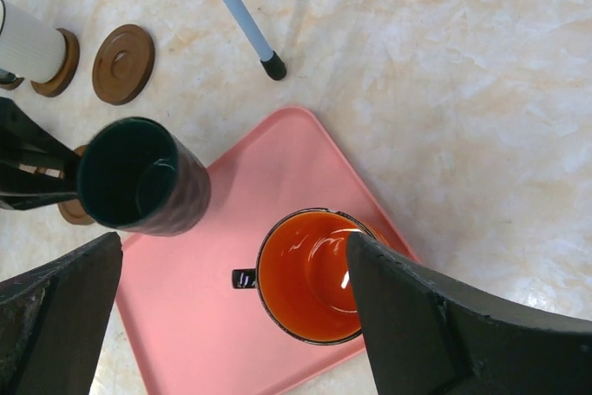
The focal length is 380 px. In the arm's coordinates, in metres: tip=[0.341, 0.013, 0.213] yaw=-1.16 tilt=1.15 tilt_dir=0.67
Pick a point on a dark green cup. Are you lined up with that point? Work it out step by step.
Dark green cup: pixel (141, 175)
Spot straight below the gripper: (353, 257)
Gap right in the picture ~ -0.174 m
Gap up in the picture ~ 0.075 m
Picture right, in the arm's axes = (cos(yaw), sin(yaw)) = (cos(-1.16), sin(-1.16)) = (0.399, -0.917)
Picture up, in the arm's axes = (-sin(yaw), cos(yaw)) = (0.917, 0.399)
Move = gap right * picture right + gap up * picture up = -0.174 * (0.399, -0.917) + 0.075 * (0.917, 0.399) = (-0.001, 0.189) m
New position = tip + move = (0.341, 0.013) + (-0.001, 0.189) = (0.340, 0.202) m
Length of the move = sqrt((-0.001)**2 + 0.189**2) = 0.189 m
Lined up (within 0.02 m)? 0.189 >= 0.02, so no
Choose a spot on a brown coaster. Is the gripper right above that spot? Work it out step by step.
Brown coaster: pixel (127, 52)
Spot straight below the gripper: (353, 257)
Gap right in the picture ~ -0.279 m
Gap up in the picture ~ 0.270 m
Picture right, in the arm's axes = (cos(yaw), sin(yaw)) = (cos(-1.16), sin(-1.16)) = (0.399, -0.917)
Picture up, in the arm's axes = (-sin(yaw), cos(yaw)) = (0.917, 0.399)
Move = gap right * picture right + gap up * picture up = -0.279 * (0.399, -0.917) + 0.270 * (0.917, 0.399) = (0.136, 0.364) m
New position = tip + move = (0.341, 0.013) + (0.136, 0.364) = (0.477, 0.377) m
Length of the move = sqrt(0.136**2 + 0.364**2) = 0.389 m
Lined up (within 0.02 m)? 0.389 >= 0.02, so no
